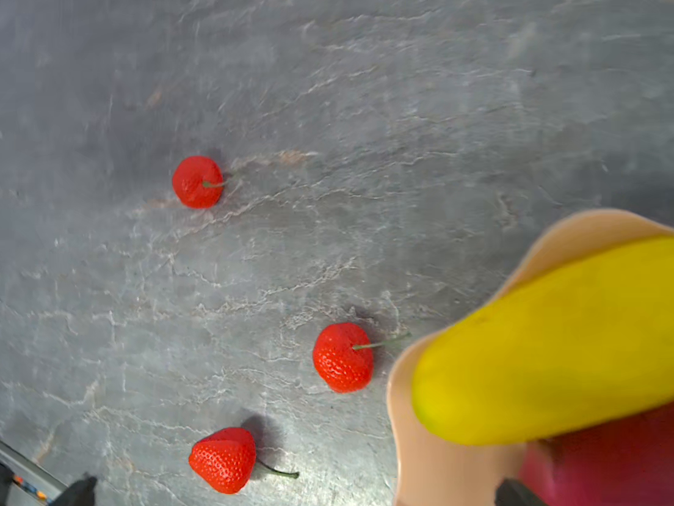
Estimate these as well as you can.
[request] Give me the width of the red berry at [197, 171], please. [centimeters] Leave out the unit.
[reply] 3.9
